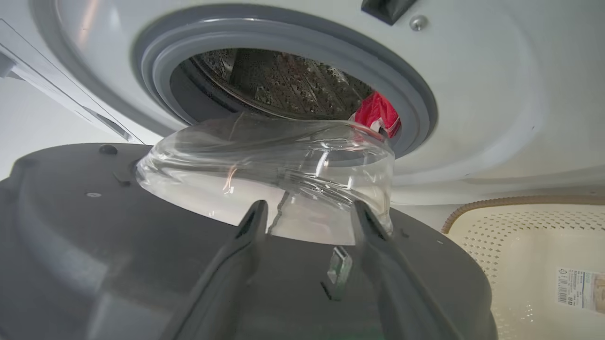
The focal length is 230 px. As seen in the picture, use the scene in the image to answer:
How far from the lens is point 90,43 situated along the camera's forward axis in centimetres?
19.5

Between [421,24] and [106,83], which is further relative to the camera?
[106,83]

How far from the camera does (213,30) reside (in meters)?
0.16

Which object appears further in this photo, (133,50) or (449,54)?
(133,50)

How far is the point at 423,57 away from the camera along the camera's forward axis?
0.15 metres

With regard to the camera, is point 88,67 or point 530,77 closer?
point 530,77

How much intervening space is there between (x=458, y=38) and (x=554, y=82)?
3.26 inches

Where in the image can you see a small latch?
(340, 266)

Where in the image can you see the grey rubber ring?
[284,32]

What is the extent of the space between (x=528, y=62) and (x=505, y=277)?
0.36m

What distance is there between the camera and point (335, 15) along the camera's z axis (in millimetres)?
134

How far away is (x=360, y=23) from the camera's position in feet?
0.45

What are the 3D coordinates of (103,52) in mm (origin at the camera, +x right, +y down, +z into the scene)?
(-186, -128, 208)

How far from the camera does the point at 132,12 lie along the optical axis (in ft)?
0.52

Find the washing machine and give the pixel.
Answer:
[472,94]

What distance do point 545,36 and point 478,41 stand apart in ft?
0.11

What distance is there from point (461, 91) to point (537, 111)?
0.235ft

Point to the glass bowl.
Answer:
(264, 174)

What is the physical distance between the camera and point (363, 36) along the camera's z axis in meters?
0.14

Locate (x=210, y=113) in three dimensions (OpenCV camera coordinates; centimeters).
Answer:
(-12.6, -10.4, 31.7)

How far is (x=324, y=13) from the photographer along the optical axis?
13.4 centimetres

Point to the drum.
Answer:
[284,85]
